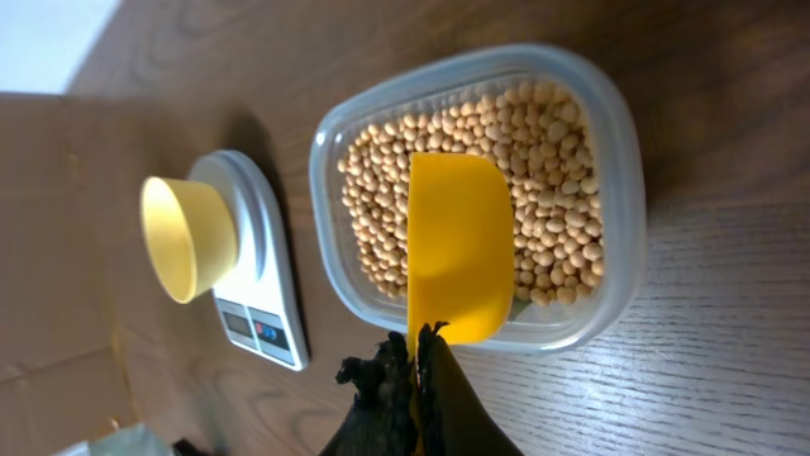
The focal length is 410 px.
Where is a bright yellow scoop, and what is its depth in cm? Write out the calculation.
Position in the image: (460, 207)
Opposite edges: (460, 155), (460, 342)
Size in pixels = 342 − 155 = 187 px
True size ≈ 5.4 cm
Distance from the camera = focal length × true size / size in pixels = 410 × 5.4 / 187 = 11.8 cm
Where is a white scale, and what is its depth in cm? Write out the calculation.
Position in the image: (255, 291)
Opposite edges: (224, 151), (270, 360)
Size in pixels = √((270 − 224)² + (360 − 151)²) = 214 px
True size ≈ 21.8 cm
Distance from the camera = focal length × true size / size in pixels = 410 × 21.8 / 214 = 41.8 cm
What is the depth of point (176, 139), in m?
0.530
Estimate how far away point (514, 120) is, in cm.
16.9
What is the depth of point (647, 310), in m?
0.194
